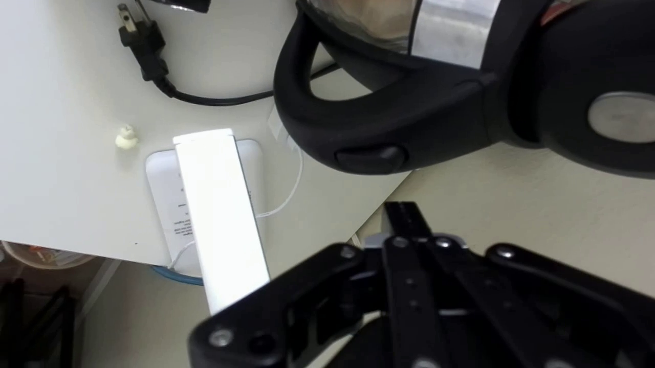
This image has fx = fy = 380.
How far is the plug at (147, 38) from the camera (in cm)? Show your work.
Actual size ≈ 2.5 cm
Edge pixels: (129, 47), (160, 32)
Size in pixels = √((160 − 129)² + (47 − 32)²) = 34 px
Distance = focal length × actual size / size in pixels = 380 × 2.5 / 34 = 27.9 cm
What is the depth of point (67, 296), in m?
1.307
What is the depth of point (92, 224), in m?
0.370
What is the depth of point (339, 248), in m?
0.120
